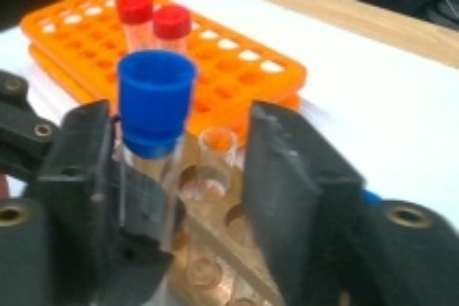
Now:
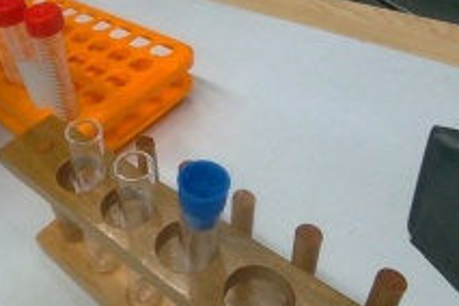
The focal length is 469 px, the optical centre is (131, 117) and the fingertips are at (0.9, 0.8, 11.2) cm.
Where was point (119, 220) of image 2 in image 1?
[243, 236]
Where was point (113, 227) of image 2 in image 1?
[233, 240]
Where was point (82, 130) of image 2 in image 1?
[213, 139]
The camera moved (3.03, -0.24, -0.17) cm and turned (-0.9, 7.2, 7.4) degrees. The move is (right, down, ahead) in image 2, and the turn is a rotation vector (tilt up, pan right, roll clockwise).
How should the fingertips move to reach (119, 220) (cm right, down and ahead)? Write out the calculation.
Match in image 1: (243, 236)
Lens distortion: small
Corrected for the turn = (243, 236) rotated by (0.9, -7.2, -7.4) degrees = (195, 214)
Disparity in x = 195 - 119 = 76 px
Pixels from centre = 195 - 131 = 64 px
Depth = (focal length * move right - pixels from centre * move ahead) / disparity = (469 * 3.03 - 64 * (-0.17)) / 76 = (1421.07 - (-10.88)) / 76 = 1431.95 / 76 = 18.8 cm
Right of the camera = (x - centre x) * depth / focal length = (119 - 131) * 18.8 / 469 = -0.5 cm
Down from the camera = (y - centre y) * depth / focal length = (220 - 117) * 18.8 / 469 = 4.1 cm
From the fingertips = (right, down, depth) - fingertips = (-0.5, 4.1, 18.8) - (0.9, 0.8, 11.2) = (-1.4, 3.3, 7.6) cm
Between the fingers? no
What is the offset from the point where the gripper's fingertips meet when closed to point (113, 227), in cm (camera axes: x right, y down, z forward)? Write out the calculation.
Match in image 1: (233, 240)
Lens distortion: small
Corrected for the turn = (233, 240) rotated by (0.9, -7.2, -7.4) degrees = (187, 220)
Disparity in x = 187 - 113 = 74 px
Pixels from centre = 187 - 131 = 56 px
Depth = (focal length * move right - pixels from centre * move ahead) / disparity = (469 * 3.03 - 56 * (-0.17)) / 74 = (1421.07 - (-9.52)) / 74 = 1430.59 / 74 = 19.3 cm
Right of the camera = (x - centre x) * depth / focal length = (113 - 131) * 19.3 / 469 = -0.7 cm
Down from the camera = (y - centre y) * depth / focal length = (227 - 117) * 19.3 / 469 = 4.5 cm
From the fingertips = (right, down, depth) - fingertips = (-0.7, 4.5, 19.3) - (0.9, 0.8, 11.2) = (-1.6, 3.7, 8.1) cm
Between the fingers? no
